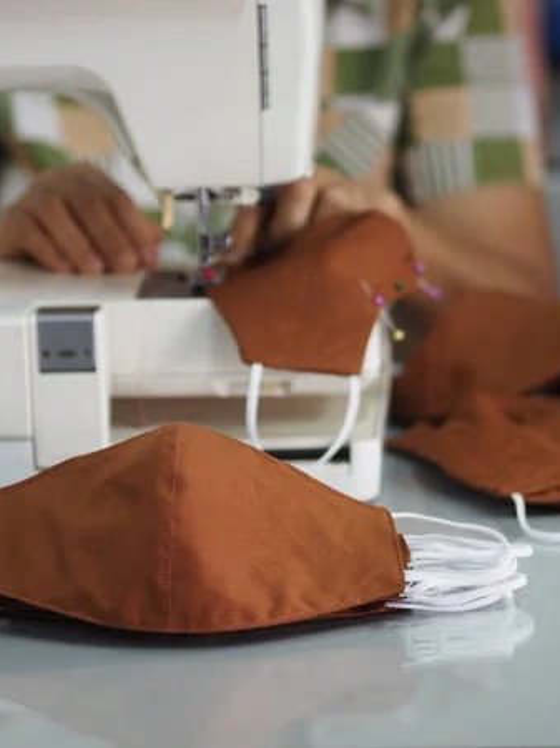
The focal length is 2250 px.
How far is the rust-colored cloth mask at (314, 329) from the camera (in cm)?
118.2
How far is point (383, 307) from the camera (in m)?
1.197
